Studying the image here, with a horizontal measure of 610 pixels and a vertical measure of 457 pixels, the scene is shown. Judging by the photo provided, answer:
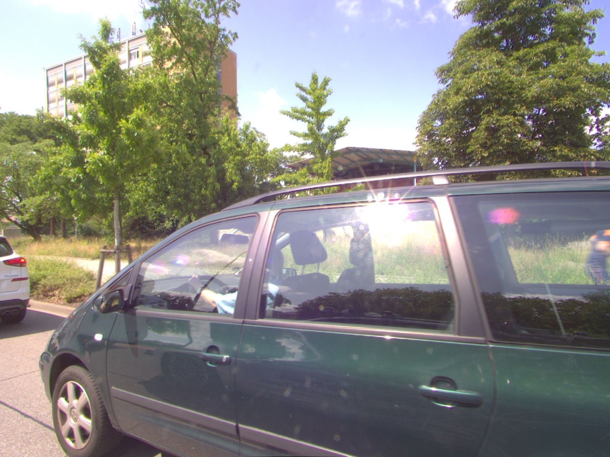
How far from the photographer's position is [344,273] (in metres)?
2.30

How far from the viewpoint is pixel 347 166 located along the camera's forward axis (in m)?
50.4

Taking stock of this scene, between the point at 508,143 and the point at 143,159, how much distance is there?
1119 centimetres

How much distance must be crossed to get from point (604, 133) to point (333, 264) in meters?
22.8

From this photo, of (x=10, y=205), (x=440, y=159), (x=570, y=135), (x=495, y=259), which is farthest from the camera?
(x=10, y=205)

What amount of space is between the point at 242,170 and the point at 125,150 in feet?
50.1

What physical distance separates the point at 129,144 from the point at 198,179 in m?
12.1

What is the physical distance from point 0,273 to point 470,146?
14.0 metres

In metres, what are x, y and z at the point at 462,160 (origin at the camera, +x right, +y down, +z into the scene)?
(5.97, -2.48, 14.51)

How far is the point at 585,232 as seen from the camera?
148cm

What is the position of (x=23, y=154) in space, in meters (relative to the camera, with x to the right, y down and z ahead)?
(-20.83, -5.30, 26.99)

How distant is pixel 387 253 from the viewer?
5.21 ft

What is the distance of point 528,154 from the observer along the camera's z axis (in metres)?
12.7

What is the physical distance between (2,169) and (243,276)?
30.5m

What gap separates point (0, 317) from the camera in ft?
22.7

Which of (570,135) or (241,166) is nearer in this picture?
(570,135)

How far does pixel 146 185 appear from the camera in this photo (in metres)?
20.1

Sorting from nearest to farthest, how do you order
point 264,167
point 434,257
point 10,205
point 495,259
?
point 495,259 → point 434,257 → point 264,167 → point 10,205

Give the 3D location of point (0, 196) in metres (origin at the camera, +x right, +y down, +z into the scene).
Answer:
(-25.48, -2.55, 30.32)

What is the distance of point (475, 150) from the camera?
13.3m

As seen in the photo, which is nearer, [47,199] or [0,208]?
[47,199]

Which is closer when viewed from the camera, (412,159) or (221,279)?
(221,279)

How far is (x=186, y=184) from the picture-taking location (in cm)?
1910
